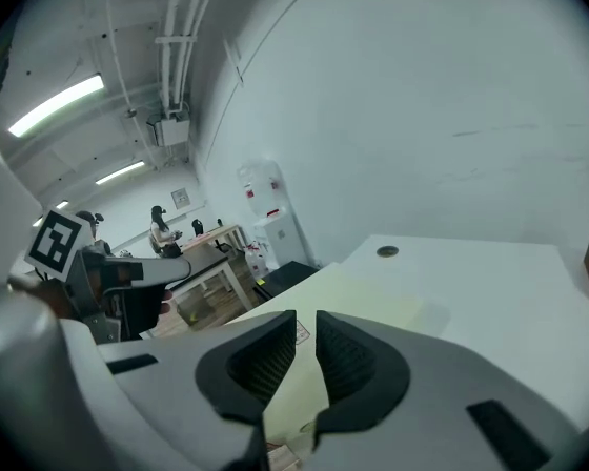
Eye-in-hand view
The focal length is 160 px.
**What is the depth value of pixel <337, 221>?**
985 millimeters.

**Pixel <214, 269> is how far from pixel <329, 121>?**
Roughly 1109 millimeters in a straight line.

**Depth reading at pixel <329, 121>?**
Maybe 696 millimeters.

**In three-dimensional space, how far apart are pixel <228, 102> and pixel <196, 105>?**
Roughly 1617 millimeters in a straight line.

